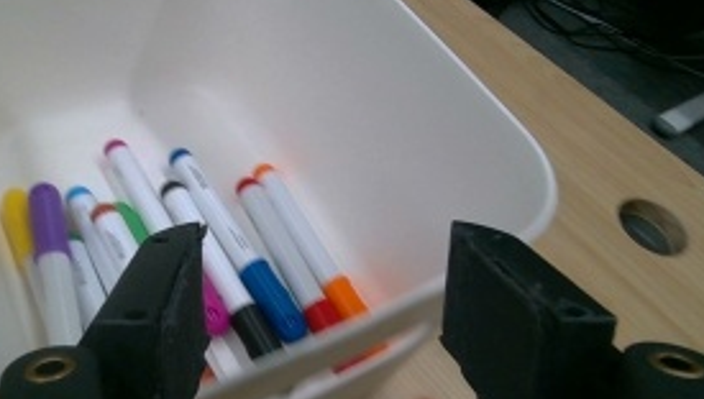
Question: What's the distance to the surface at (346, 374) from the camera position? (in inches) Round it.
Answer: It's about 7in away.

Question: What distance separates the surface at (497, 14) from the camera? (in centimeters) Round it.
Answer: Around 186cm.

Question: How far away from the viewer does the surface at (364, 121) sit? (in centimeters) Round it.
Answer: Roughly 28cm from the viewpoint.

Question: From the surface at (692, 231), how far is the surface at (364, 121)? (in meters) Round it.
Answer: Around 0.27m, point to point.

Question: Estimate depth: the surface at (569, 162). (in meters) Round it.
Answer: About 0.43m.

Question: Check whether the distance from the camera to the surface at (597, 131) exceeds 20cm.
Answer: Yes

